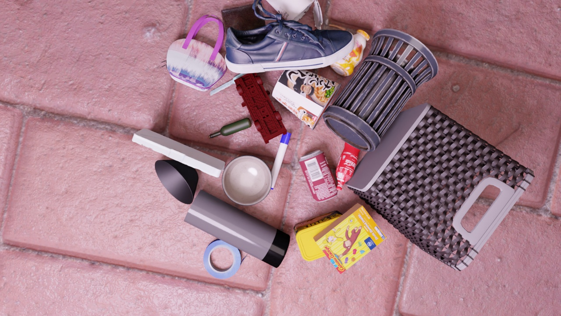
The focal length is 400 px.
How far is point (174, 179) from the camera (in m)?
0.903
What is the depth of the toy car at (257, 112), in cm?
93.9
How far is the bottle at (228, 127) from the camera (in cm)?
95.8
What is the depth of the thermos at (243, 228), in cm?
94.0
